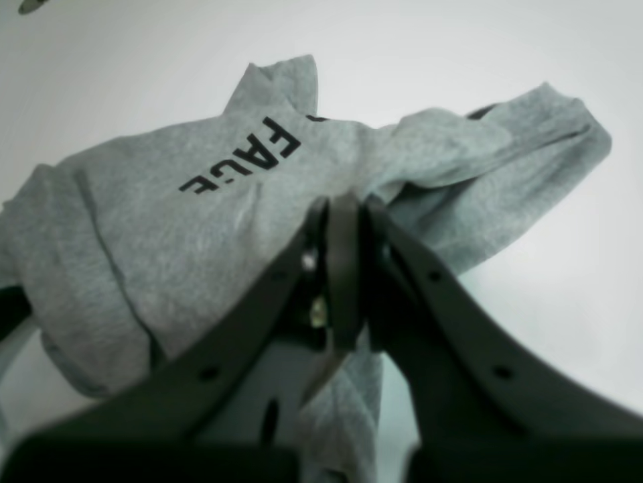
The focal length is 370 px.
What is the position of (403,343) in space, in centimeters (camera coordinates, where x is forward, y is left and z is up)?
(8.9, -2.0, -2.5)

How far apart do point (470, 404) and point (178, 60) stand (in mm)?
452

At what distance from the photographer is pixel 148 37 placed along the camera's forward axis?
0.441m

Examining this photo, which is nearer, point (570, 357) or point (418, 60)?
point (570, 357)

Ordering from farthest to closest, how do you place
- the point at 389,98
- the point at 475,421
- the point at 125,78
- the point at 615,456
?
the point at 125,78, the point at 389,98, the point at 475,421, the point at 615,456

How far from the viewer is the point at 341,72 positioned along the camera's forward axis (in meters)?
0.336

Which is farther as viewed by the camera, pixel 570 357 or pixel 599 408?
pixel 570 357

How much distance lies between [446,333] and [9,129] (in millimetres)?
551

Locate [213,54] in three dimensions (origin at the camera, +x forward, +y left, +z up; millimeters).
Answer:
(398, 112, 196)

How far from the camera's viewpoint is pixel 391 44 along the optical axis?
1.091 ft

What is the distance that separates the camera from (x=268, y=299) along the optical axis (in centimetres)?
7.9

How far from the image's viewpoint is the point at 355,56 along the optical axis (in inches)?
13.35

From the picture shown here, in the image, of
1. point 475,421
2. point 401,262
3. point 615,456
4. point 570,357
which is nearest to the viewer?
point 615,456

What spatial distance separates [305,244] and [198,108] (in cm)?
32.3

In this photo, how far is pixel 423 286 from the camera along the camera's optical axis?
3.10 inches

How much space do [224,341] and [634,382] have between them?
0.225 meters

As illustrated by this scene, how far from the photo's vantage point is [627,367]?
184 mm

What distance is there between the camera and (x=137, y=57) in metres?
0.432

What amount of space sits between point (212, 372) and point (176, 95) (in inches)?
15.32

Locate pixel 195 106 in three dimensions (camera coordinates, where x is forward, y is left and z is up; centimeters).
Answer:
(37.4, 12.2, 13.2)

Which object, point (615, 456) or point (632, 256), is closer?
point (615, 456)

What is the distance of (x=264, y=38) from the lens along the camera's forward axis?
0.385 meters
